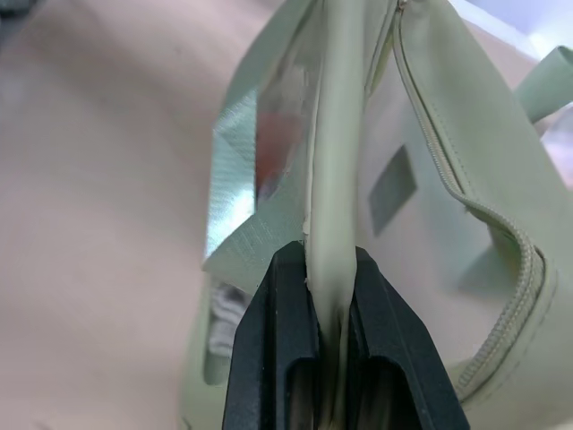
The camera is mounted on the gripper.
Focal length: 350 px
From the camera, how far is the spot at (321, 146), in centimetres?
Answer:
8.2 cm
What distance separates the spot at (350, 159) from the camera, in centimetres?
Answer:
8.1 cm
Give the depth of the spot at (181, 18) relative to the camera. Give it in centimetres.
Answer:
32.6 cm
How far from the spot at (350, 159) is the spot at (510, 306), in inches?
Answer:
1.8 in
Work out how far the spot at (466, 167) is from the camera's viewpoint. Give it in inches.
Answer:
4.2 in
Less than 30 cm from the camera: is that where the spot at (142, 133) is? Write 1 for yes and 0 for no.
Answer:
1
